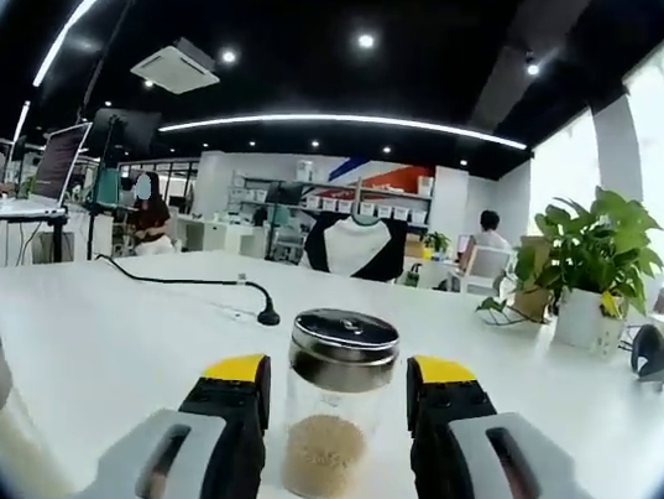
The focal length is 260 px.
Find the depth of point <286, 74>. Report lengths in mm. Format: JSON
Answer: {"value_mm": 2954}
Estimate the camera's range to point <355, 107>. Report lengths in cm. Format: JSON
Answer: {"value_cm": 369.1}
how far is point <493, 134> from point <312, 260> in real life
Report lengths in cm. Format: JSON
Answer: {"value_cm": 375.4}
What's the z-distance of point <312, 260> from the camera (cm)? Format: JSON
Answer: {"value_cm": 115.3}
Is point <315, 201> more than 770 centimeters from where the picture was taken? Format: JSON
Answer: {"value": false}
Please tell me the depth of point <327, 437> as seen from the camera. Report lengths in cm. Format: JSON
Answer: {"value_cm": 11.0}
